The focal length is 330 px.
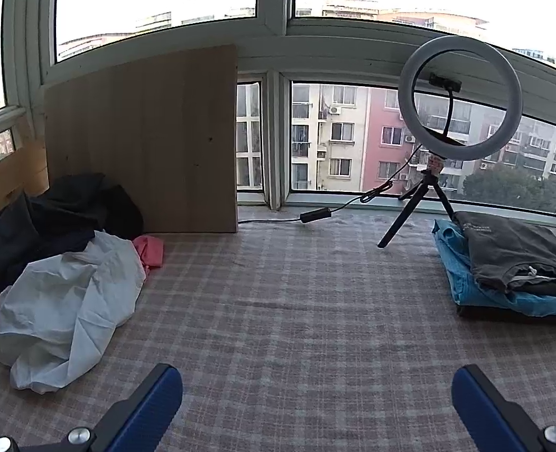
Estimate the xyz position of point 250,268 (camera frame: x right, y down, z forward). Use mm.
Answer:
(-52, 78, 603)

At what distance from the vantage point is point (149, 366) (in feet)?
1.334

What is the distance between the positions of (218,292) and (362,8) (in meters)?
0.659

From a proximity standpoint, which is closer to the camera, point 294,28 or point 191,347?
point 191,347

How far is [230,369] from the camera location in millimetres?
401

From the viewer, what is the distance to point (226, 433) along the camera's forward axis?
318mm

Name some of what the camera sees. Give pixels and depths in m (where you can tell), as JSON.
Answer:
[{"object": "ring light", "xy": [460, 99]}, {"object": "wooden board", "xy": [146, 141], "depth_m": 0.679}, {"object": "checked cloth", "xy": [315, 332], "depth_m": 0.457}, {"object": "white shirt", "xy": [61, 311], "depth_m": 0.425}]

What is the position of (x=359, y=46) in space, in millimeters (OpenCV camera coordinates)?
(154, -379, 590)

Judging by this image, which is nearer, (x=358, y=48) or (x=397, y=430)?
(x=397, y=430)

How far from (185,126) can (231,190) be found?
17.5 centimetres

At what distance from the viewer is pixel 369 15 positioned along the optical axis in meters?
0.594

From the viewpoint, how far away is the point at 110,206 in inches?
27.43

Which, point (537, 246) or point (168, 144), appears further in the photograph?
point (168, 144)

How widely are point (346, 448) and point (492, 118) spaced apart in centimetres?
76.0

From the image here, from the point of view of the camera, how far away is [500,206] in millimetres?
779

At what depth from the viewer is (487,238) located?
501 mm

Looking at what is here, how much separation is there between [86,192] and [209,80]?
0.366 m

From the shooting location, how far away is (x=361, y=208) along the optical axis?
80.6 centimetres
